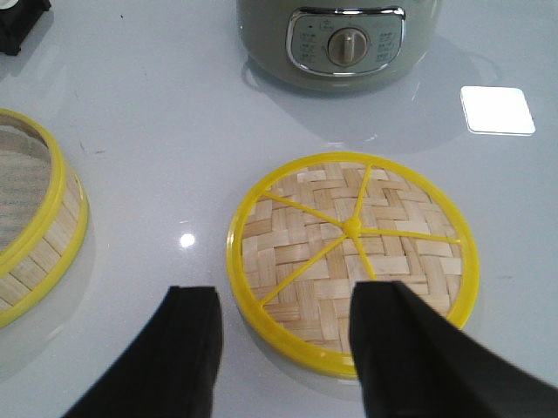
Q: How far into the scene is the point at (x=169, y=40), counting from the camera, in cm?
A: 61.2 cm
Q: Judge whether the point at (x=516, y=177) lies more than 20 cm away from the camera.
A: Yep
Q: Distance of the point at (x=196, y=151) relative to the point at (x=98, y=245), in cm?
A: 14.6 cm
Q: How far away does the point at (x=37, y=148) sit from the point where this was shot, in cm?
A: 43.3 cm
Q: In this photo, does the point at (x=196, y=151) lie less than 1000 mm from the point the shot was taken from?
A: Yep
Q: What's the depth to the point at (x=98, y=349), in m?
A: 0.355 m
